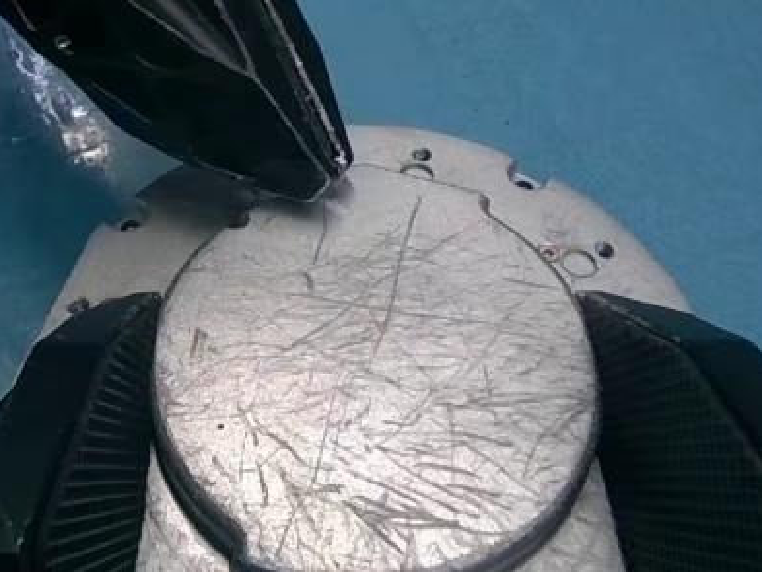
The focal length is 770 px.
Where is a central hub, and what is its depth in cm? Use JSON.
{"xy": [376, 403], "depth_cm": 9.1}
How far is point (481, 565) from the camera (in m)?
0.080
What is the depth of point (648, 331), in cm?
8.3
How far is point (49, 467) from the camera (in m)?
0.066
